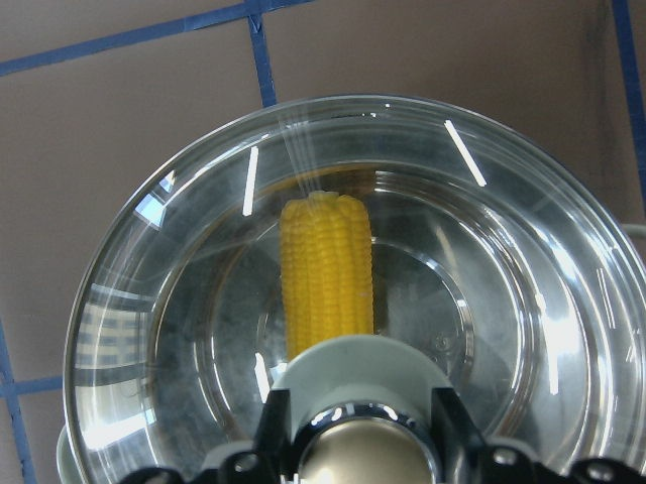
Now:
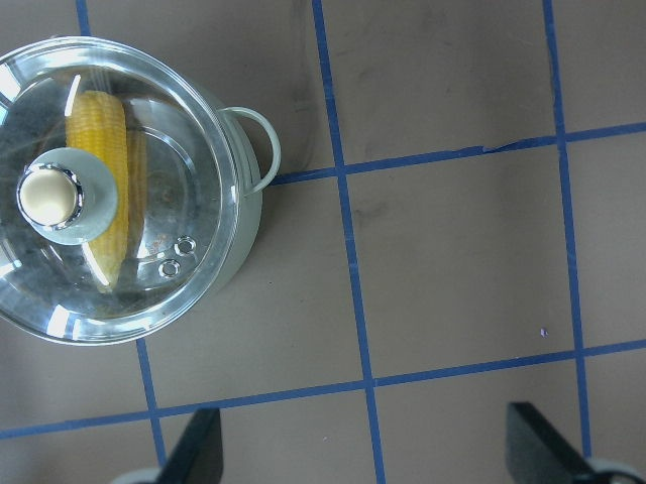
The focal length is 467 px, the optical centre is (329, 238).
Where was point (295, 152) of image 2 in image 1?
hidden
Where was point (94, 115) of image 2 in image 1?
[339, 238]
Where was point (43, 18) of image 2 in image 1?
[206, 75]
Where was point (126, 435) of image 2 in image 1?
out of view
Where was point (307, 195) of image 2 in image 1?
hidden
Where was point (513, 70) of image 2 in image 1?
out of view
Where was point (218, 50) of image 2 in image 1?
[468, 107]
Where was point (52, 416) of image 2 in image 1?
out of view
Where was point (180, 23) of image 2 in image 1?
[409, 70]
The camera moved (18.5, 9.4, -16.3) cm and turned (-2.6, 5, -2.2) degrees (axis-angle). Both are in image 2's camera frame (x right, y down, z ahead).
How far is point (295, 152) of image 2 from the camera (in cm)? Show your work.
Same point in image 1: hidden, so can't triangulate
Estimated depth ≈ 49.3 cm
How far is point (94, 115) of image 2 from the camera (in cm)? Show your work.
Same point in image 1: (339, 238)
Lens distortion: small
Corrected for the turn = (339, 238) rotated by (2.6, -5, 2.2) degrees = (299, 216)
Shift in x = 299 − 94 = 205 px
Pixels from centre = 299 − 329 = -30 px
Depth = (focal length × move right − pixels from centre × move ahead) ÷ shift = (467 × 18.5 − (-30) × (-16.3)) ÷ 205 = (8639.5 − 489) ÷ 205 = 8150.5 ÷ 205 = 39.8 cm
